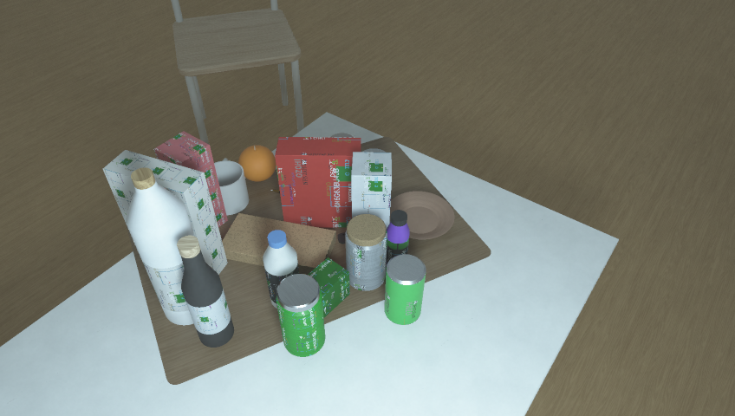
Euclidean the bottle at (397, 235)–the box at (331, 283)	0.149 metres
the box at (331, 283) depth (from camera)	0.946 metres
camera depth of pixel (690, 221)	2.027 metres
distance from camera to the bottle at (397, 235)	0.991 metres
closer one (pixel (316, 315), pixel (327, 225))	pixel (316, 315)
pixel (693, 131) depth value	2.437 metres
